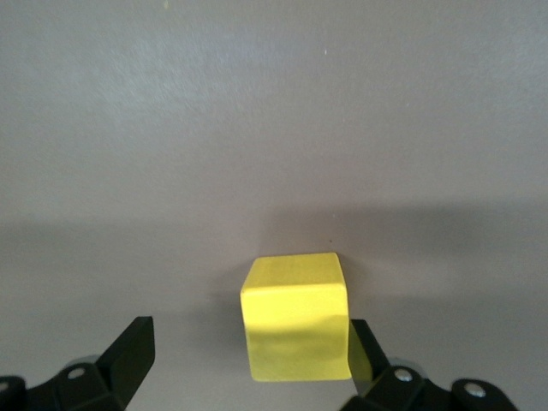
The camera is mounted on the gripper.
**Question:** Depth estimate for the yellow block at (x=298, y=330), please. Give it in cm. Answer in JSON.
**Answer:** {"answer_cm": 15}

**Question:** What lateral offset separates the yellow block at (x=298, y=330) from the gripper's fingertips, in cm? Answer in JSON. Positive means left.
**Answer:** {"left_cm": -2}

